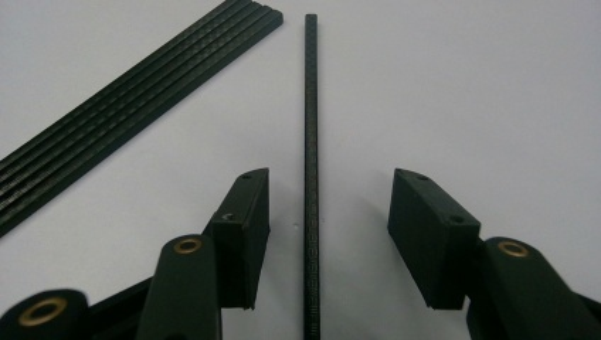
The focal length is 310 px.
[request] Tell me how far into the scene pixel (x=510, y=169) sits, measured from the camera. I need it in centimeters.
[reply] about 12.2 centimeters
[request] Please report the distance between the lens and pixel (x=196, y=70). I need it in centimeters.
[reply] about 14.2 centimeters
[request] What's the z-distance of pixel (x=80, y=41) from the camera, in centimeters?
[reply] about 15.8 centimeters
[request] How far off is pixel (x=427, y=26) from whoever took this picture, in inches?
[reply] about 6.4 inches
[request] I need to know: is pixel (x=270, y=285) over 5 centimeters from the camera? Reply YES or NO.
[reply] YES
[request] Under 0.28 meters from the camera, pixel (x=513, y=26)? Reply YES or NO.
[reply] YES
